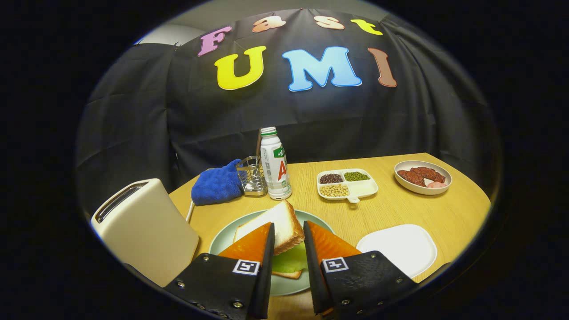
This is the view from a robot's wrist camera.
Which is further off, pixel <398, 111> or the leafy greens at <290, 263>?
Pixel <398, 111>

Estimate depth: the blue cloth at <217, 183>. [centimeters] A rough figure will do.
~39 centimetres

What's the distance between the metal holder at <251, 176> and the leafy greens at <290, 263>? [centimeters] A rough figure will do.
~30 centimetres

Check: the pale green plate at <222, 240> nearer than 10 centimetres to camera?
No

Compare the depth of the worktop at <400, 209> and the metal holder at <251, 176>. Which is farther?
The metal holder

